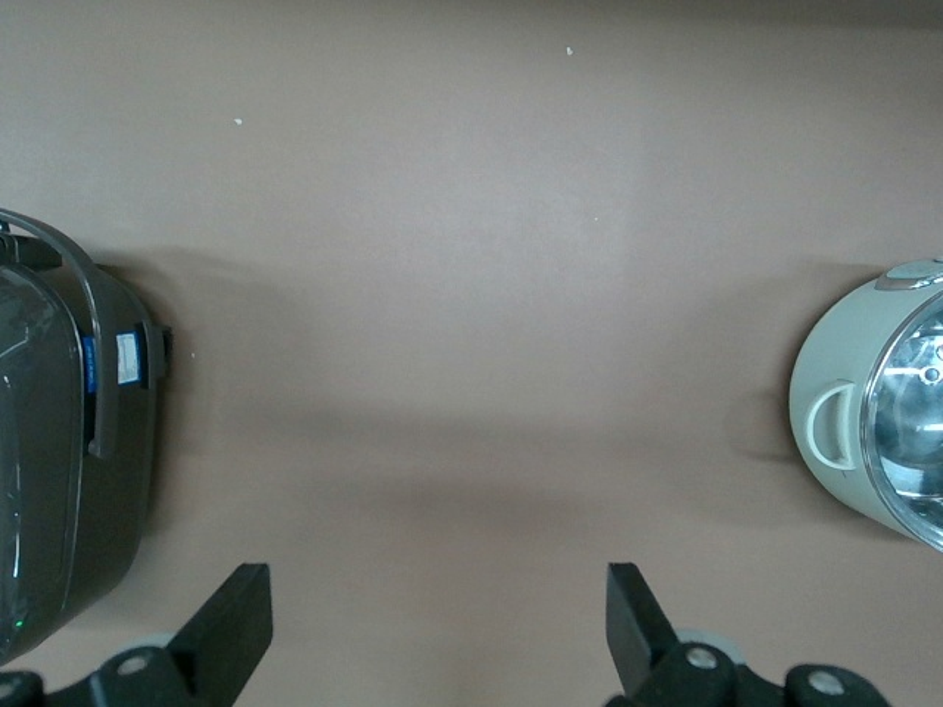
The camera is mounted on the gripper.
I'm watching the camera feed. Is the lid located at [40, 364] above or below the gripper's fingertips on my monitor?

above

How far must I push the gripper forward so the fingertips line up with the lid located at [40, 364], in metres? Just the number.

0.286

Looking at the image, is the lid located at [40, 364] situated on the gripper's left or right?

left

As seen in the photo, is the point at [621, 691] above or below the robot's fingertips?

below

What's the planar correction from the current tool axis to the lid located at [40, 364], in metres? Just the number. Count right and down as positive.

(-0.334, -0.034)

